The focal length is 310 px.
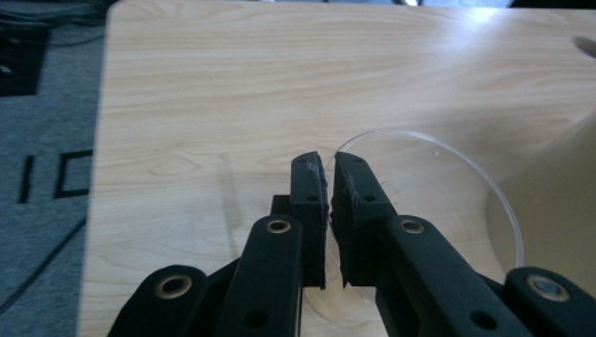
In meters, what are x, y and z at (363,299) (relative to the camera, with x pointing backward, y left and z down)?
(-0.174, -0.037, 0.075)

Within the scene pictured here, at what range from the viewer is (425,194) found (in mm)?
221

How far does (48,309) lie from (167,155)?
27.81 inches

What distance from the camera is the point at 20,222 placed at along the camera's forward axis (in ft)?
2.40

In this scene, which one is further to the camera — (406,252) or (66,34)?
(66,34)

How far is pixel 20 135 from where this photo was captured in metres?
0.85

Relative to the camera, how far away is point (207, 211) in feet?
0.62

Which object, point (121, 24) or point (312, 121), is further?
point (121, 24)

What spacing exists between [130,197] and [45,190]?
0.81 metres

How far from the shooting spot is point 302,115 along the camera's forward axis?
0.24 metres

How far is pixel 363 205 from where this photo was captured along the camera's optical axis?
0.08 metres

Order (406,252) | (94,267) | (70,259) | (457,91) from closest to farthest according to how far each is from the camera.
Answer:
(406,252), (94,267), (457,91), (70,259)

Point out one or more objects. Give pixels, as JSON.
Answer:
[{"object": "clear cup", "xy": [422, 183]}]

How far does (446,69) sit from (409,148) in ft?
0.40

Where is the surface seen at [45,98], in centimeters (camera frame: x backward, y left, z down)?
(-92.5, 77.1, -21.4)

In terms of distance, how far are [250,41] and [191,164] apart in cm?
14.0

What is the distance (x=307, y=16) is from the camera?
31.6cm

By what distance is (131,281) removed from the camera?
0.16 m
